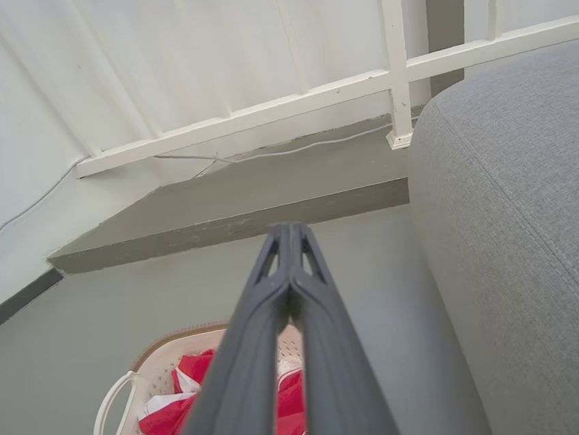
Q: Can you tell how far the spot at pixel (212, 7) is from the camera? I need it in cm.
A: 86.0
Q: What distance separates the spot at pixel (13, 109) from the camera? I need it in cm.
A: 75.8
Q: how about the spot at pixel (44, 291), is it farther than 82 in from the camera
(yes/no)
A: No.
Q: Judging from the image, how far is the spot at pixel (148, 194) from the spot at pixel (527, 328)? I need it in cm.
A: 103.5
